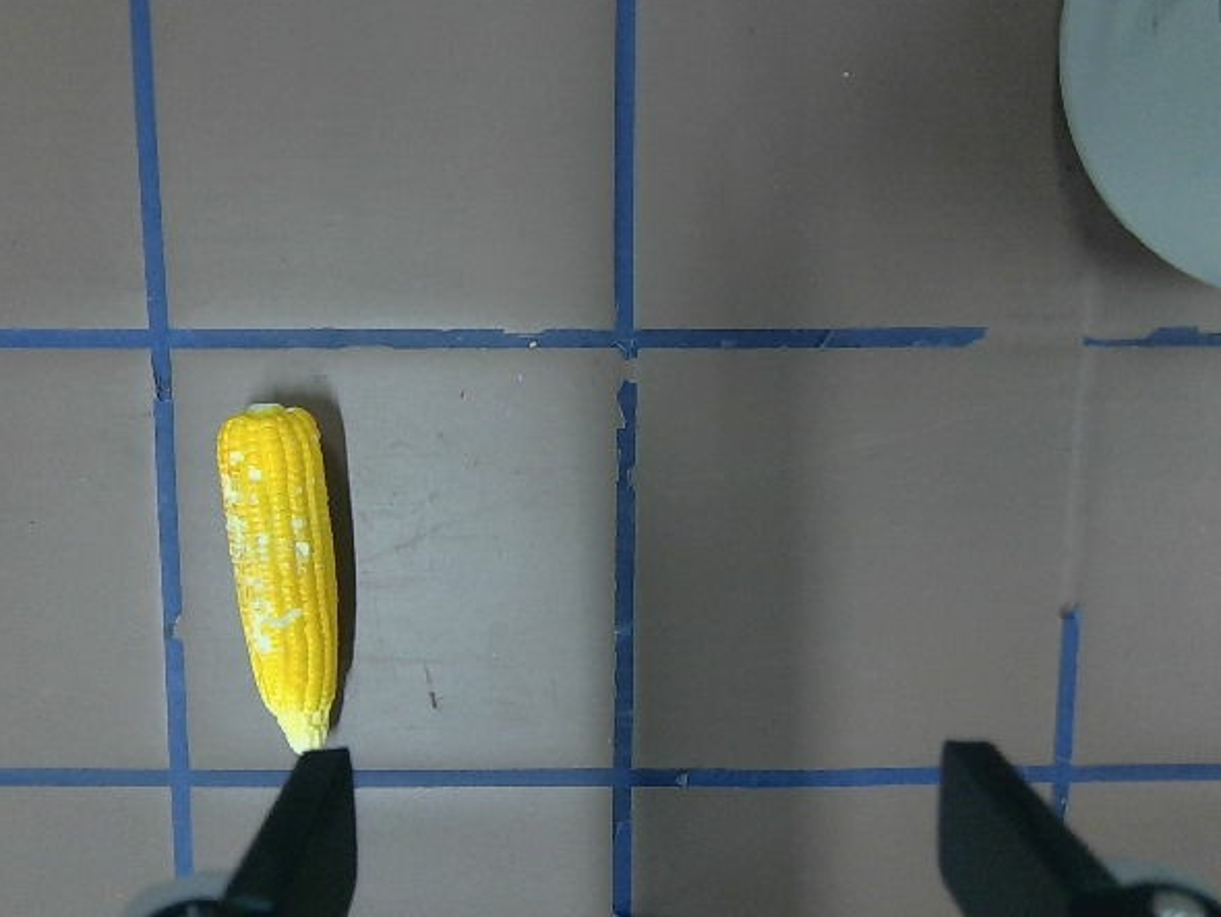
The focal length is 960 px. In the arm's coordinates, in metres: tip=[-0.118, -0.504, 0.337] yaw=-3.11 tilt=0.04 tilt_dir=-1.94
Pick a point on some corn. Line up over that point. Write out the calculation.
Corn: pixel (272, 466)
Where the gripper would land: (583, 483)
Offset right in the image ≈ -0.150 m
Offset up in the image ≈ 0.018 m
Image right, in the arm's axes = (cos(yaw), sin(yaw)) = (cos(-3.11), sin(-3.11)) = (-1.000, -0.032)
Image up, in the arm's axes = (-sin(yaw), cos(yaw)) = (0.032, -1.000)
Move = offset right * image right + offset up * image up = -0.150 * (-1.000, -0.032) + 0.018 * (0.032, -1.000) = (0.151, -0.013) m
New position = tip + move = (-0.118, -0.504) + (0.151, -0.013) = (0.033, -0.517) m
Distance to move = sqrt(0.151^2 + (-0.013)^2) = 0.152 m
Lined up before moving (within 0.02 m)? 0.152 >= 0.02, so no
